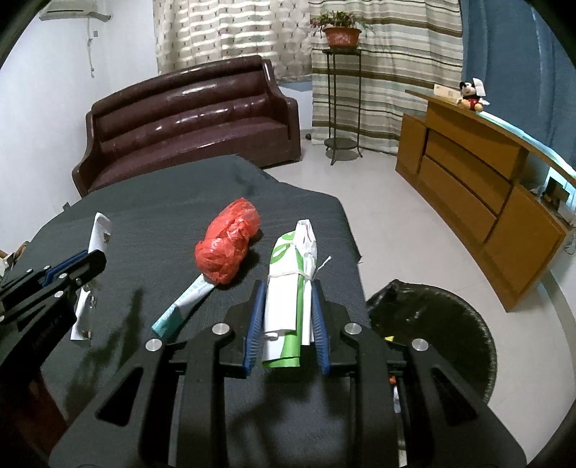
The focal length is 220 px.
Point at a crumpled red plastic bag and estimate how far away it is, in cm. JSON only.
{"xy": [228, 247], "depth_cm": 19.0}
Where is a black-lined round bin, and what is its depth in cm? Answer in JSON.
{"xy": [446, 324], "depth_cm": 26.6}
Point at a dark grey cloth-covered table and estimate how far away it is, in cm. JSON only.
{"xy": [172, 201], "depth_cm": 33.9}
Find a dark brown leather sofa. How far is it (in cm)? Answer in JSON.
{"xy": [194, 119], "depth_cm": 158.7}
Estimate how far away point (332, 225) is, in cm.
25.2
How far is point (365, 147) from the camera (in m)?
1.834
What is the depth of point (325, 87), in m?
1.690
